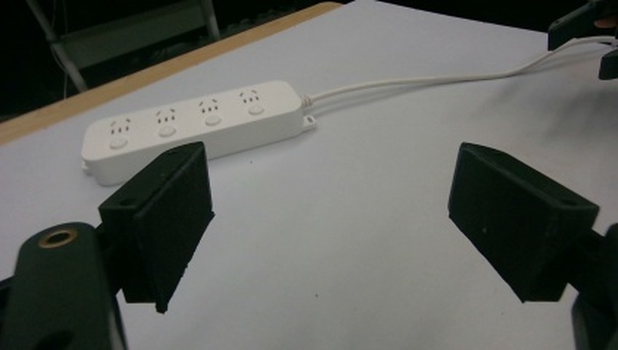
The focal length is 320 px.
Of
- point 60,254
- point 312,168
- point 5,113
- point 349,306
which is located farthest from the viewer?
point 5,113

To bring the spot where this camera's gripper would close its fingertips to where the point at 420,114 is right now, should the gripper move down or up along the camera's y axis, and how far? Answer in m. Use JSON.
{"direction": "up", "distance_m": 0.062}

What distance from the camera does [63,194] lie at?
0.933 ft

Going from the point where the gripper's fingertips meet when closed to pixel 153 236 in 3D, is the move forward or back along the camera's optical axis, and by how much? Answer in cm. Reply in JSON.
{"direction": "back", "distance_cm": 3.4}

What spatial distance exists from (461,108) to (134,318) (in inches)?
14.11

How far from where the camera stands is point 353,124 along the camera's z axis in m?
0.339

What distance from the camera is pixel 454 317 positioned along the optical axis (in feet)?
0.623

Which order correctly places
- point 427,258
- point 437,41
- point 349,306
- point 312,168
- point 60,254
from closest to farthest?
point 60,254, point 349,306, point 427,258, point 312,168, point 437,41

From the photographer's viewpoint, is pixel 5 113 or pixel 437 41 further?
pixel 5 113

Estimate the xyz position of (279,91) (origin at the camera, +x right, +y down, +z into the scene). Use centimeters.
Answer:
(-3.2, -8.9, 33.4)

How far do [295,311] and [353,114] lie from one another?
8.85 inches

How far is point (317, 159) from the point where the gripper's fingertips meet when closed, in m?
0.194

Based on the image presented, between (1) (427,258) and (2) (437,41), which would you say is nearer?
(1) (427,258)

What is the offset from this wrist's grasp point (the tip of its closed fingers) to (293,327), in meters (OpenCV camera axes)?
(-0.014, 0.097, 0.083)

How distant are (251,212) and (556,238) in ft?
0.705

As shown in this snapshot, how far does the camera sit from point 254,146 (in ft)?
1.034

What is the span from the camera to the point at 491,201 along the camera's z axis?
0.086m

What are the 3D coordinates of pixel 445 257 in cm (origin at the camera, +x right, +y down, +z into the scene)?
(9.4, 5.7, 21.9)

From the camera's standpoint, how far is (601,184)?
25.9cm

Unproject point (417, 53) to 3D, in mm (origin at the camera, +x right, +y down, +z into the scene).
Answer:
(157, -177, 457)

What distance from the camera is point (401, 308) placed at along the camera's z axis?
0.195 m

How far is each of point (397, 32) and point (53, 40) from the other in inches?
60.97

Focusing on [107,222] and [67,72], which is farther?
[67,72]

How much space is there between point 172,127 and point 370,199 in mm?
190

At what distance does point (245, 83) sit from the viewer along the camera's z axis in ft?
1.366

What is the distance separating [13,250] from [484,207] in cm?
32.2

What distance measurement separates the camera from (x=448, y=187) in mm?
267
